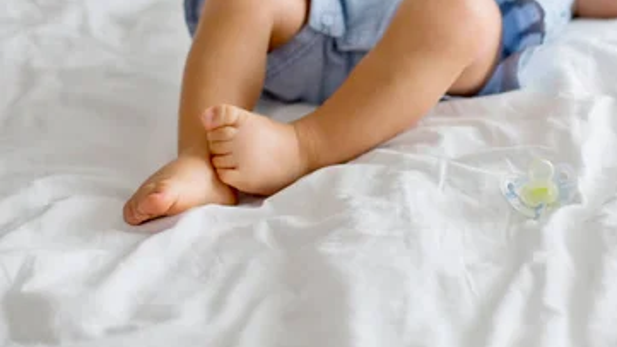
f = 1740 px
In this image, the depth of the spot at <426, 233> is roughly 100.7 centimeters.
In this image, the depth of the light blue shorts at <359, 35> is roughly 128.4 centimeters.
In this image, the depth of the spot at <219, 180> is roughly 111.2 centimeters.
In this image, the depth of the spot at <535, 105> is roughly 120.9 centimeters.
In this image, the depth of the baby is roughly 121.2 centimeters.
In this image, the depth of the pacifier is roughly 105.8 centimeters.
